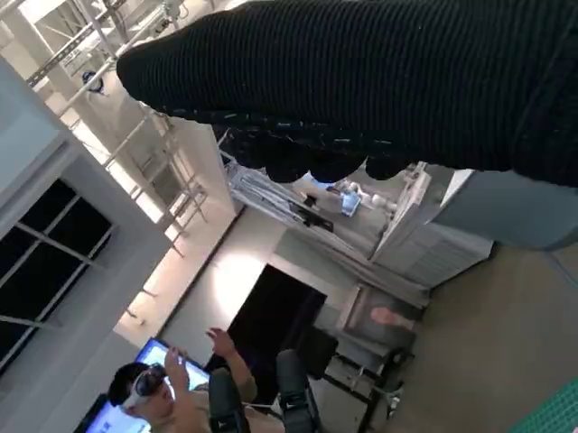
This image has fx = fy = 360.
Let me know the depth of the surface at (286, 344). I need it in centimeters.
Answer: ~365 cm.
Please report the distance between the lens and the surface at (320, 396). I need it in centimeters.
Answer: ~362 cm.
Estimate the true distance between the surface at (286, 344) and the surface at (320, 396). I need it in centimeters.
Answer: ~61 cm.
